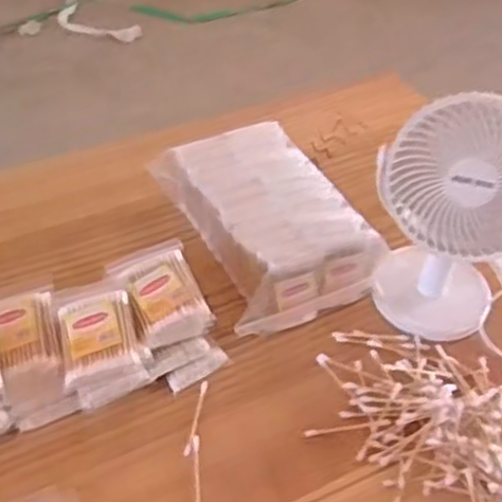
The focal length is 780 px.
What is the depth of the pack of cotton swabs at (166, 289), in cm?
65.2
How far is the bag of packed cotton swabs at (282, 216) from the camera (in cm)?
78.3
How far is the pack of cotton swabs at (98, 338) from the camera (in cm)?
61.8
